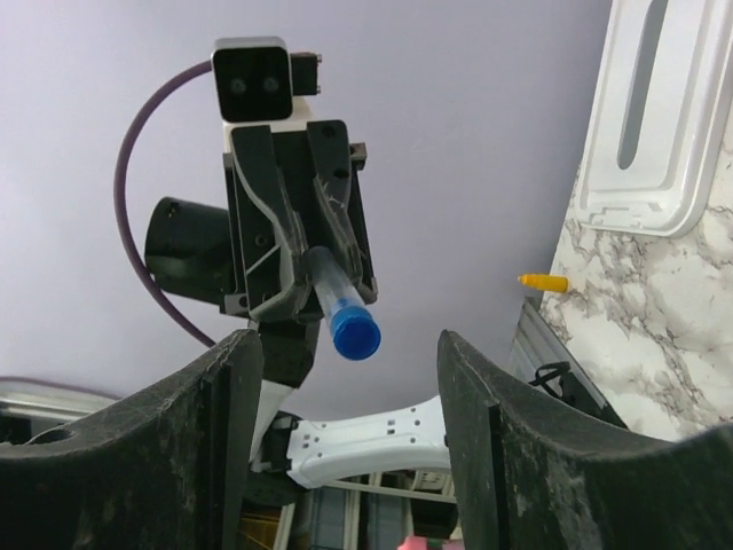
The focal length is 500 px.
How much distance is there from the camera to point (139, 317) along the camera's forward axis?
2.523 ft

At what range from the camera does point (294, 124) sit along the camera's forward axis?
0.29 m

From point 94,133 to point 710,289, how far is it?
742 millimetres

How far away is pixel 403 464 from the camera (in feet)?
1.71

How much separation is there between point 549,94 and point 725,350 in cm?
43.0

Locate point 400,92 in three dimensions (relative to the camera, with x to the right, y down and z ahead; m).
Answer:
(0.046, -0.246, 0.669)

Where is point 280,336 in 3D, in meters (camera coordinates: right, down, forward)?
(-0.062, 0.044, 0.356)

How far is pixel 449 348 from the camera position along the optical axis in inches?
4.96

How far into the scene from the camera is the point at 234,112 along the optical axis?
28.2 centimetres

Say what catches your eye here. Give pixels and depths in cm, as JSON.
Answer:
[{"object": "cap", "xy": [354, 335], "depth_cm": 13.3}]

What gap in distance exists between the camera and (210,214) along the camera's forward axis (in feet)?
1.10

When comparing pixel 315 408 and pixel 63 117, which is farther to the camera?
pixel 315 408

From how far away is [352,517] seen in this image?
2.55 metres

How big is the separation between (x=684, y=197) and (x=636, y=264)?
97 millimetres

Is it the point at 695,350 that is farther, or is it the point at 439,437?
the point at 439,437

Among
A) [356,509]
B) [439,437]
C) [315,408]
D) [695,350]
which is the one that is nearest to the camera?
[695,350]

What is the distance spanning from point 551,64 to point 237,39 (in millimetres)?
515

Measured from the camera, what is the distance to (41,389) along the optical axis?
809 mm
